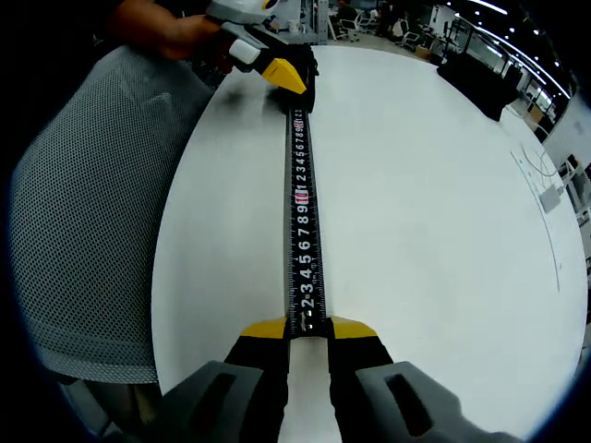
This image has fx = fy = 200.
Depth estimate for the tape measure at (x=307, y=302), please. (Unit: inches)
4.7 in.
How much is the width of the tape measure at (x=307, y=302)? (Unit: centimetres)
2.3 cm.
